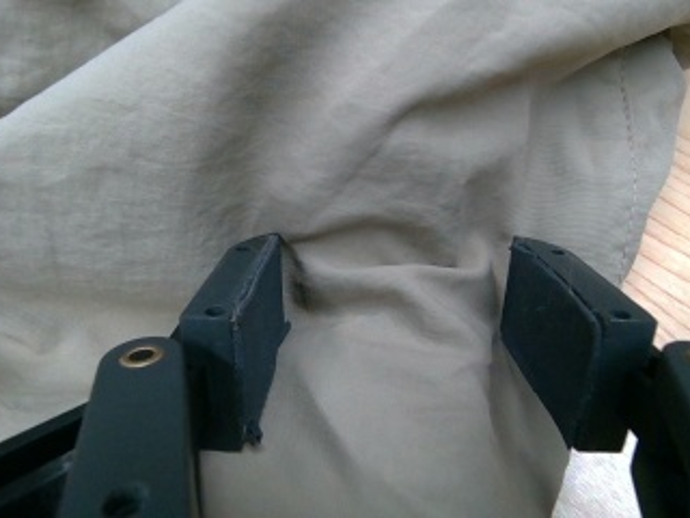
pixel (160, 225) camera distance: 119 millimeters.
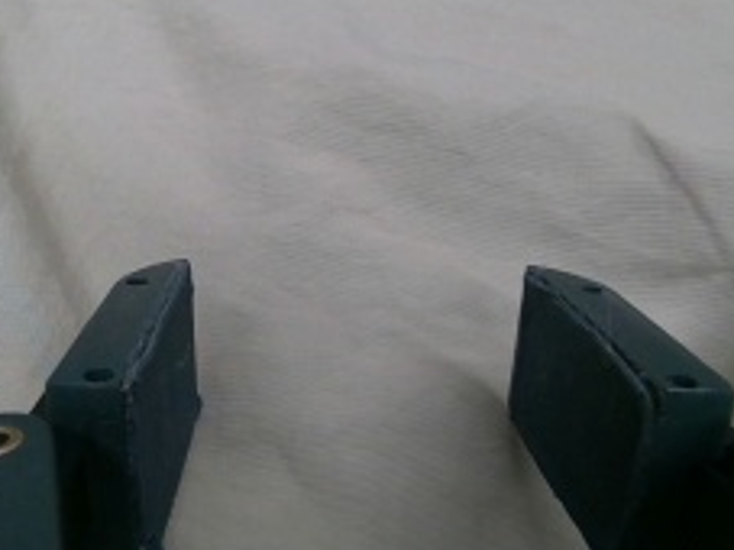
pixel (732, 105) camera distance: 193 millimeters.
